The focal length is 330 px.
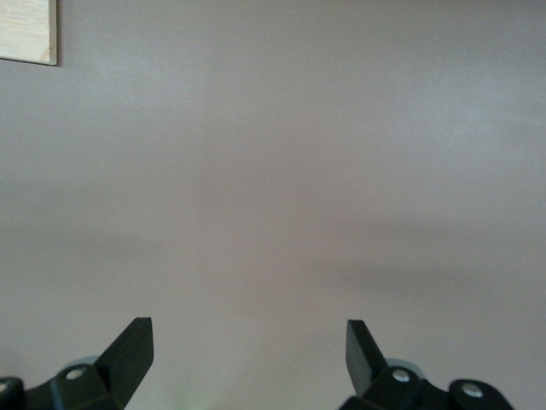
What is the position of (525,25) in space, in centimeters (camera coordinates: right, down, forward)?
(37.0, -26.8, 48.6)

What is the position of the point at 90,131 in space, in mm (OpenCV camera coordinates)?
(-298, -121, 528)

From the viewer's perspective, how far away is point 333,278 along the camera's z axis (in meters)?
0.577

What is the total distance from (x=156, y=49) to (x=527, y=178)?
2.052ft

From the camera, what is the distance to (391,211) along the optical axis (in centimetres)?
55.0

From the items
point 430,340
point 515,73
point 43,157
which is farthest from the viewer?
point 430,340

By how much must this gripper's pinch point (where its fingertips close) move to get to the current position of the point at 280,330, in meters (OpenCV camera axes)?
(0.020, 0.166, 0.437)

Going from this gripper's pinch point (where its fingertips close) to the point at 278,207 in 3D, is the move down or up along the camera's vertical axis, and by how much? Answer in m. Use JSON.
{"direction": "up", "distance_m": 0.058}

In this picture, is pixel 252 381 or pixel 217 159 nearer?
pixel 217 159

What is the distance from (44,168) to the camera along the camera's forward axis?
54.2cm

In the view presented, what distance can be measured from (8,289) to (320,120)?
2.048 ft

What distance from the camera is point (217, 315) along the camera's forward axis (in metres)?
0.596

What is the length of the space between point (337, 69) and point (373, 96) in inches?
2.74

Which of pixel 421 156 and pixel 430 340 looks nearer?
pixel 421 156

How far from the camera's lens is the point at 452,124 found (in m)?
0.518

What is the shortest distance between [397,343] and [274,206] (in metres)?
0.343

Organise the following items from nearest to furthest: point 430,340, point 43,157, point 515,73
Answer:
point 515,73
point 43,157
point 430,340

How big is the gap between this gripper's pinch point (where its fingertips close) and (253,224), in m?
0.396

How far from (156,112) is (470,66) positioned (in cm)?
49.1

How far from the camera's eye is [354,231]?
0.558 meters

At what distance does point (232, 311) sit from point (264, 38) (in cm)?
45.6

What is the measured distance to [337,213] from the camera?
1.811 ft

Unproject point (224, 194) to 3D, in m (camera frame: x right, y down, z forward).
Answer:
(-0.083, -0.020, 0.547)

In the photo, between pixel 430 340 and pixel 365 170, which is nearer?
pixel 365 170

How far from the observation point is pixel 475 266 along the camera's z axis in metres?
0.569

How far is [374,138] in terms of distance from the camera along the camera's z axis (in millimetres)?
524

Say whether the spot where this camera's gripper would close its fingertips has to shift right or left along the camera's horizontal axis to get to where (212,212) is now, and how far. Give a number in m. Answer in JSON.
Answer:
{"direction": "left", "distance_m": 0.095}
